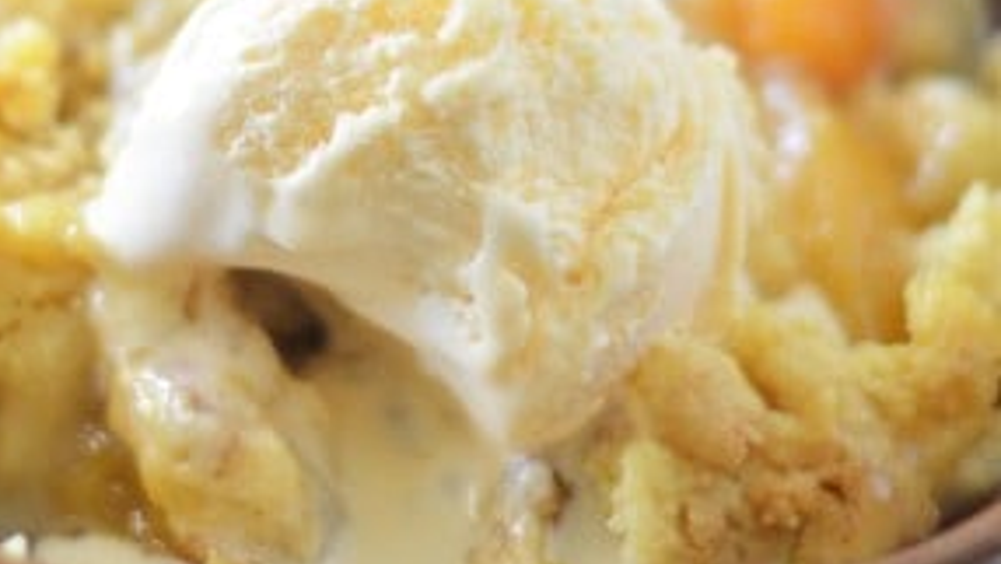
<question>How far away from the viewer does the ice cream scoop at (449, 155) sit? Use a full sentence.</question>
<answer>The ice cream scoop at (449, 155) appears at a camera distance of 0.299 meters.</answer>
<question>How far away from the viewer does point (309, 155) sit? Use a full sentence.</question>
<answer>Point (309, 155) appears at a camera distance of 0.301 meters.</answer>
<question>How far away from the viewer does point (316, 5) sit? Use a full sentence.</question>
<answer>Point (316, 5) appears at a camera distance of 0.308 meters.</answer>
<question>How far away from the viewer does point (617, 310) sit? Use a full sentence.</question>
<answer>Point (617, 310) appears at a camera distance of 0.299 meters.</answer>
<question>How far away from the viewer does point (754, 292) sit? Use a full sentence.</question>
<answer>Point (754, 292) appears at a camera distance of 0.314 meters.</answer>
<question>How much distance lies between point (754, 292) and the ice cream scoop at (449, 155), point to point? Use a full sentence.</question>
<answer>The ice cream scoop at (449, 155) lies at a distance from point (754, 292) of about 0.034 meters.</answer>
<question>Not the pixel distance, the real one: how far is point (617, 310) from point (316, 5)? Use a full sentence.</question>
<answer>The Euclidean distance from point (617, 310) to point (316, 5) measures 0.038 meters.</answer>
